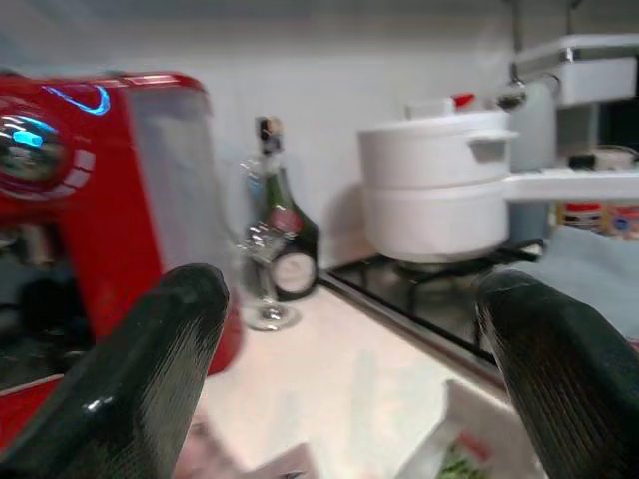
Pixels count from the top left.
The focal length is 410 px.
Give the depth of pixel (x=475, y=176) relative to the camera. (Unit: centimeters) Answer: 46.2 cm.
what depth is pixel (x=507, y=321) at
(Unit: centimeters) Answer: 8.5 cm.
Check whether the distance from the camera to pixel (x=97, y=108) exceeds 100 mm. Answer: Yes.
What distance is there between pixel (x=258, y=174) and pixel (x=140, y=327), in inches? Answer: 19.2 in.
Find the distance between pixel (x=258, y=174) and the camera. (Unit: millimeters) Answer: 540 mm.
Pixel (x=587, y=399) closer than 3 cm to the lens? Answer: No.
